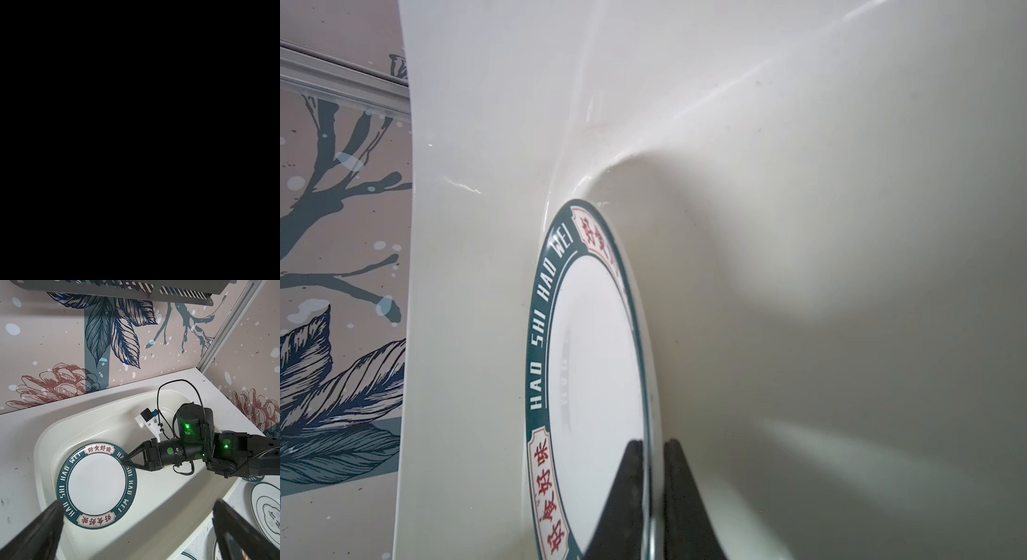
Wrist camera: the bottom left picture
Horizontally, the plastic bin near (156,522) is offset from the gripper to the right.
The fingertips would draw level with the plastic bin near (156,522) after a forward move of 163 millimeters.
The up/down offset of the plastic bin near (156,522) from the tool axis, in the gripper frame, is 282 millimeters down.
